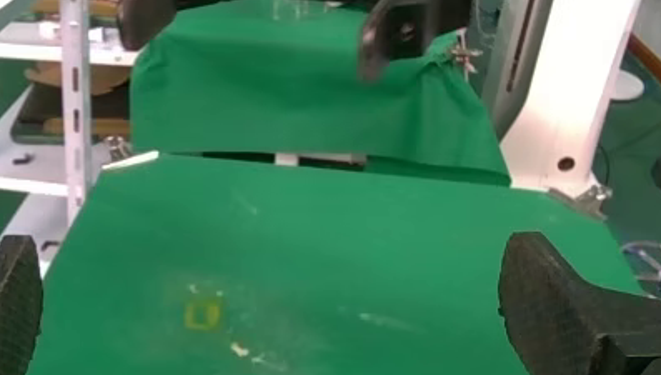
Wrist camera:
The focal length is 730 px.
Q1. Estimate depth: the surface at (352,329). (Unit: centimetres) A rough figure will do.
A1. 67 cm

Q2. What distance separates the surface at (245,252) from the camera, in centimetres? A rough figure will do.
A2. 74 cm

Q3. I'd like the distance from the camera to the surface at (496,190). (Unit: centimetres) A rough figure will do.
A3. 92 cm

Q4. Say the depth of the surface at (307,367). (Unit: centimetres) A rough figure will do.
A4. 62 cm

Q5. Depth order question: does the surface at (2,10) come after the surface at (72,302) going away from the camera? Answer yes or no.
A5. no

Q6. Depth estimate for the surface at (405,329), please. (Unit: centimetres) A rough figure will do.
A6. 68 cm

